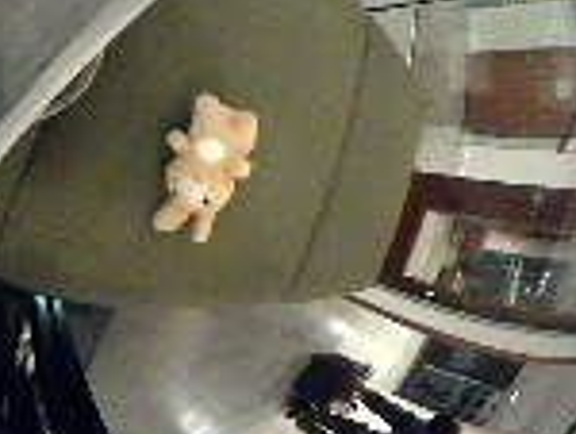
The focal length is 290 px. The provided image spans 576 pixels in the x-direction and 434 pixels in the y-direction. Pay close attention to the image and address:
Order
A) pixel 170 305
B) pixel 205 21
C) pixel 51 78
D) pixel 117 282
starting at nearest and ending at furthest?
1. pixel 51 78
2. pixel 205 21
3. pixel 117 282
4. pixel 170 305

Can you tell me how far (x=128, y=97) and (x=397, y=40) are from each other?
2543mm

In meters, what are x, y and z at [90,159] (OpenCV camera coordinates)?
(-0.220, -0.049, 0.275)

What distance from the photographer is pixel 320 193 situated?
2.101 ft

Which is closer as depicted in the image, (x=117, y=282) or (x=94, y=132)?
(x=94, y=132)

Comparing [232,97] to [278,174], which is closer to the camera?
[232,97]

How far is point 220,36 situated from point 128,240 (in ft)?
1.013

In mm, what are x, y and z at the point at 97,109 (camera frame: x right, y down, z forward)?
(-209, -105, 256)

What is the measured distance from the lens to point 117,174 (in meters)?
0.306

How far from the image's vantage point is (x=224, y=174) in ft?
1.075

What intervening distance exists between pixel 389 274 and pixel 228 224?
178.1 centimetres

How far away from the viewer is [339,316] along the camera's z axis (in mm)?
2251

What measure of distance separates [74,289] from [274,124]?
0.389 metres

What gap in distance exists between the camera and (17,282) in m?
0.271

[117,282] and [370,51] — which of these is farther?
[370,51]

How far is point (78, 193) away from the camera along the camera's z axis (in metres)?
0.282

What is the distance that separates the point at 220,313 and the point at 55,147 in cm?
114.4

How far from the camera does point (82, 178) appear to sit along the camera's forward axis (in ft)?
0.909

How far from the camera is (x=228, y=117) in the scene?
0.315 m

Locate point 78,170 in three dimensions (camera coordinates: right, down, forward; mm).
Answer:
(-231, -34, 270)

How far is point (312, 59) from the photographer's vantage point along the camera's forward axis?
1.616ft

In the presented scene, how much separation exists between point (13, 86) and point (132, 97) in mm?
138

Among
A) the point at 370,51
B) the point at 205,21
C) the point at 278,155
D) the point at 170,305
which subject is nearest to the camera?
the point at 205,21
